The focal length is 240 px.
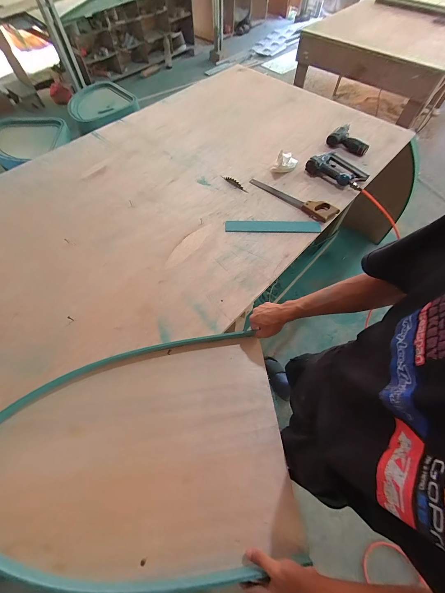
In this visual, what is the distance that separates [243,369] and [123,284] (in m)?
0.470

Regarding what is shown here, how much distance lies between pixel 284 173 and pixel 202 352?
0.850 metres

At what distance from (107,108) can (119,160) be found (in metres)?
1.494

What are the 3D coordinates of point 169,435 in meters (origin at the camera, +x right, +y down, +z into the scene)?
(-0.130, 0.340, 0.591)

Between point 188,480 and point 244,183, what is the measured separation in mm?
1040

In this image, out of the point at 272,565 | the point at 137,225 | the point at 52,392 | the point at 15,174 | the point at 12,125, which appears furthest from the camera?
the point at 12,125

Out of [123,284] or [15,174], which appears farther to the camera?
[15,174]

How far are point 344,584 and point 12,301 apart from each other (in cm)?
106.5

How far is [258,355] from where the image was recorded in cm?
68.4

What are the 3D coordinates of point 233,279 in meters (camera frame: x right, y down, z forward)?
(0.038, -0.058, 0.816)

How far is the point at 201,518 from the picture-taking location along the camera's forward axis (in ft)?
1.720

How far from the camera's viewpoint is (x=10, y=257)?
862 millimetres

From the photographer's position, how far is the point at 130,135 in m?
1.159

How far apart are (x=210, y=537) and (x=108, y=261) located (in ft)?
2.590

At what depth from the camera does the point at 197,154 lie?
3.713 feet

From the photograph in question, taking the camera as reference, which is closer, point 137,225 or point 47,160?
point 137,225

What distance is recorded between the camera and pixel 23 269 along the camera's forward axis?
2.759ft

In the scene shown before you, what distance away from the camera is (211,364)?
26.22 inches

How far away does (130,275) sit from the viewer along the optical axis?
0.812 metres

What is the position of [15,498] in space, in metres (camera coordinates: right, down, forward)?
(-0.439, 0.427, 0.511)

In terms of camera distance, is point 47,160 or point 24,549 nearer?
point 24,549

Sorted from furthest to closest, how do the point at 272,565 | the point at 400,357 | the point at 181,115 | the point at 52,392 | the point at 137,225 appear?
the point at 181,115 → the point at 137,225 → the point at 52,392 → the point at 272,565 → the point at 400,357

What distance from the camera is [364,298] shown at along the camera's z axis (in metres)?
0.492
